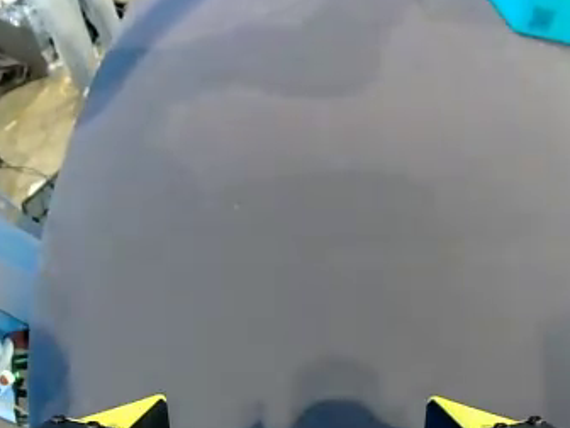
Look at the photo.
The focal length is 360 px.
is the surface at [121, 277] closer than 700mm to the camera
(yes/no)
Yes

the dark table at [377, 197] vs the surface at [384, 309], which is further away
The dark table at [377, 197]

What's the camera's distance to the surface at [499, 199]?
293mm

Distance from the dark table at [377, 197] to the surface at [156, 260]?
209mm

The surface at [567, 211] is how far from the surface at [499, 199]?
83mm

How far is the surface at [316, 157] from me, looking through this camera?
340mm

